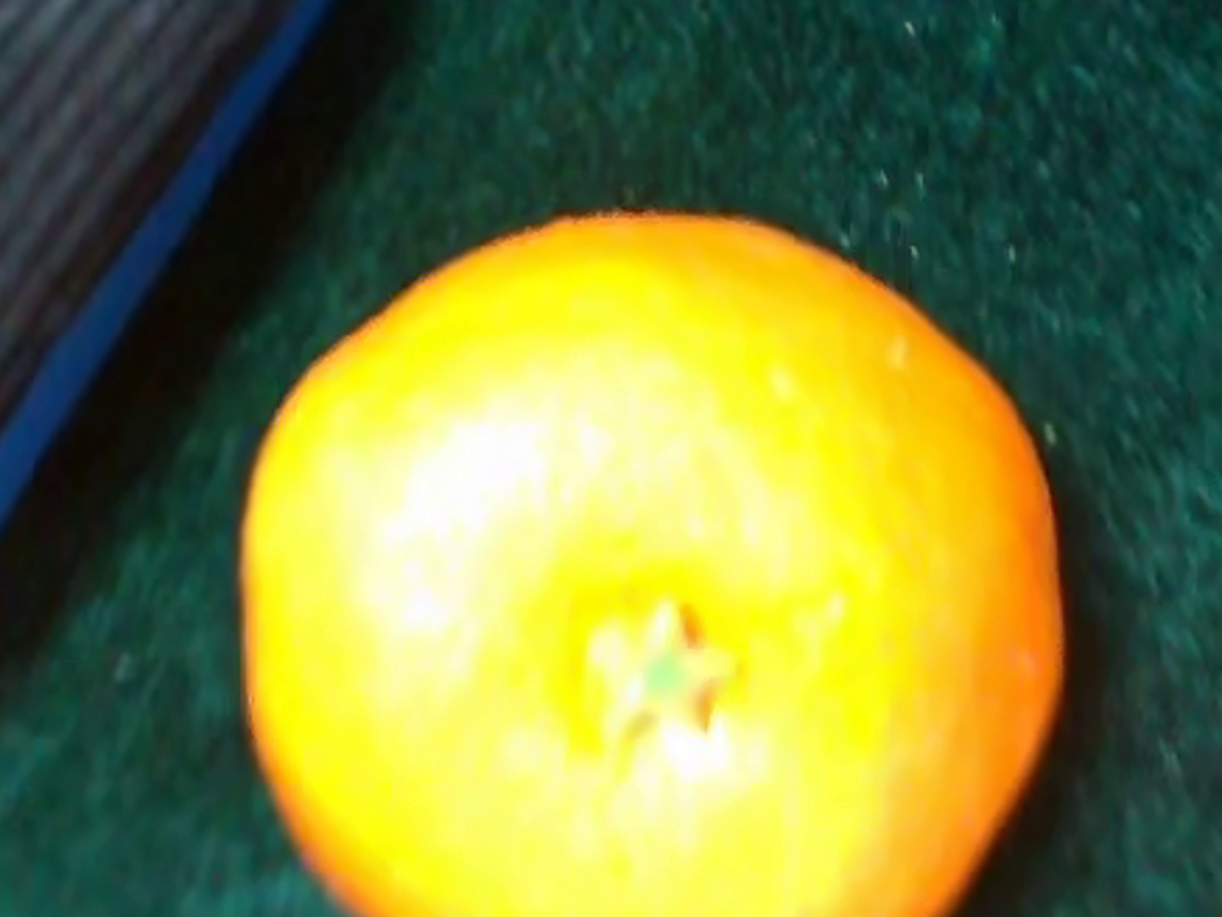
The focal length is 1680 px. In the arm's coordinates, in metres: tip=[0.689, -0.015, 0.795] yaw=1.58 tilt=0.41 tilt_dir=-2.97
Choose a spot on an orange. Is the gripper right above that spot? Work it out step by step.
Orange: at (652, 616)
Going straight down, the gripper lands at: (633, 785)
Offset right in the picture ≈ 0.002 m
Offset up in the picture ≈ 0.014 m
Picture right, in the arm's axes = (cos(yaw), sin(yaw)) = (cos(1.58), sin(1.58)) = (-0.009, 1.000)
Picture up, in the arm's axes = (-sin(yaw), cos(yaw)) = (-1.000, -0.009)
Move = offset right × picture right + offset up × picture up = 0.002 × (-0.009, 1.000) + 0.014 × (-1.000, -0.009) = (-0.014, 0.002) m
Target = tip + move = (0.689, -0.015) + (-0.014, 0.002) = (0.675, -0.013) m
Length of the move = √((-0.014)² + 0.002²) = 0.014 m
Lined up (within 0.02 m)? 0.014 < 0.02, so yes
